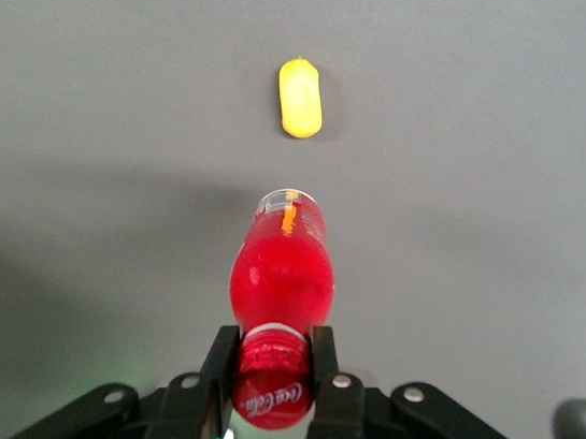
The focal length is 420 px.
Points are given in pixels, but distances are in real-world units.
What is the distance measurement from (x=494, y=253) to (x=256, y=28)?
1.335 ft

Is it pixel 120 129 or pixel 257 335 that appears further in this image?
pixel 120 129

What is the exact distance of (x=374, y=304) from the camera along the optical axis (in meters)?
0.567

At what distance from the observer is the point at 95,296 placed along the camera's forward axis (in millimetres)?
557

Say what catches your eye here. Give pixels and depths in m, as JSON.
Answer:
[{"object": "bottle", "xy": [282, 283], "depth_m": 0.175}]

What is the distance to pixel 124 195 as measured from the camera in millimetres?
505

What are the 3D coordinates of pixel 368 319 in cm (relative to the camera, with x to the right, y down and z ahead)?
(10.4, 13.8, 57.6)

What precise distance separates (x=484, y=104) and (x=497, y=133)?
0.129 feet

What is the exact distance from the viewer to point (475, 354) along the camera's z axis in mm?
602

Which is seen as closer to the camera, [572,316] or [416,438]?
[416,438]

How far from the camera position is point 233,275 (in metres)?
0.194

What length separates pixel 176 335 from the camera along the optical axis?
1.909 ft

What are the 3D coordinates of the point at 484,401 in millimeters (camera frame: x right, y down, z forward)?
(293, 281, 636)

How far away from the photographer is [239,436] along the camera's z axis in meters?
0.653

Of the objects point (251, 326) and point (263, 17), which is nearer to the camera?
point (251, 326)

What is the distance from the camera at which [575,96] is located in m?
0.467

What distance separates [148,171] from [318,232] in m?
0.320

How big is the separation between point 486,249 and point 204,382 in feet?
1.667
